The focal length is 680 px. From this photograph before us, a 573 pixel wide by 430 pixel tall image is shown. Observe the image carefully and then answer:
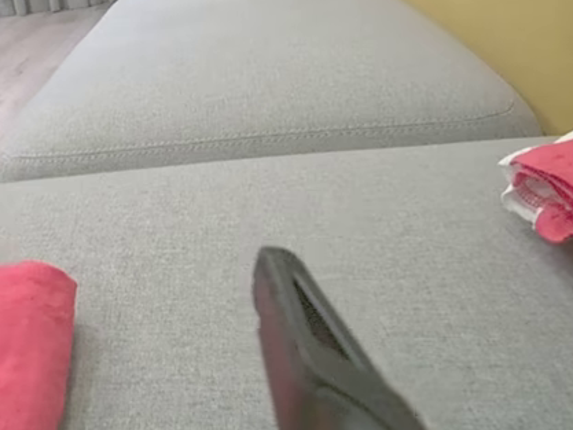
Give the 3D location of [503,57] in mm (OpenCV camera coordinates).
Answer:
(232, -175, 832)

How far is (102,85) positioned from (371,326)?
0.545 m

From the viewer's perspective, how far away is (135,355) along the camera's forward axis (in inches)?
10.96

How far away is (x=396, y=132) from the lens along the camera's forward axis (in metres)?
0.661

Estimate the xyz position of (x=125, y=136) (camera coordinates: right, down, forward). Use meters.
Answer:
(-0.157, -0.078, 0.656)

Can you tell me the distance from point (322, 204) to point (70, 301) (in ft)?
0.569

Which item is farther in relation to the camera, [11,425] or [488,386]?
[488,386]

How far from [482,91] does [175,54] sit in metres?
0.338

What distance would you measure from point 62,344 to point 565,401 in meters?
0.183

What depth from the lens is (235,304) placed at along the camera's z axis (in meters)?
0.310

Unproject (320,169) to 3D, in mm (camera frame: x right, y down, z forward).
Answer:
(21, -30, 465)

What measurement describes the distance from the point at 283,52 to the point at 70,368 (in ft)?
1.895

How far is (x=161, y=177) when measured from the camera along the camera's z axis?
18.30 inches

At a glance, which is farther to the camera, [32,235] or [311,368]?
[32,235]

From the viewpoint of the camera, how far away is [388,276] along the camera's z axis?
1.091ft

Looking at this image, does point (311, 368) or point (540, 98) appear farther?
point (540, 98)

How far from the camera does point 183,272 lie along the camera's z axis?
0.333m

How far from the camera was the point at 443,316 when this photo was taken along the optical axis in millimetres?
307

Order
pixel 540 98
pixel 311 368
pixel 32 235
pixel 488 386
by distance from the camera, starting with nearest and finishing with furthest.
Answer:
1. pixel 311 368
2. pixel 488 386
3. pixel 32 235
4. pixel 540 98

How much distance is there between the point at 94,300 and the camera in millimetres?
312

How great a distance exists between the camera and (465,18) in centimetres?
96.5

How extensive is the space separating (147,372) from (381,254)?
0.136 m

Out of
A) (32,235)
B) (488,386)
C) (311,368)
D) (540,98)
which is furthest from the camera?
(540,98)
